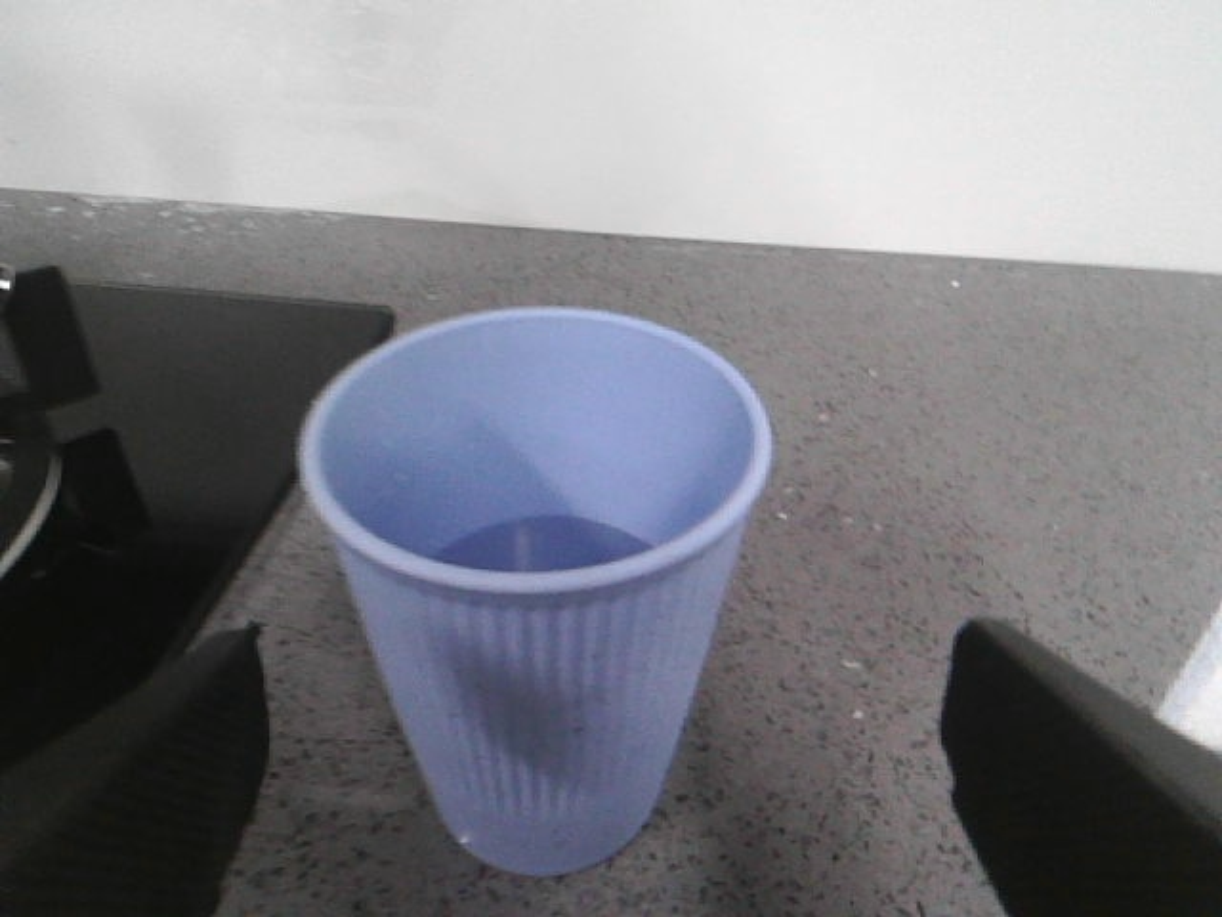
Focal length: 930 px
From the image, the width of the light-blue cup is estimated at 2.9 inches.
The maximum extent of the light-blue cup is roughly 4.1 inches.
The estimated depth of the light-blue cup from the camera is 8.4 inches.
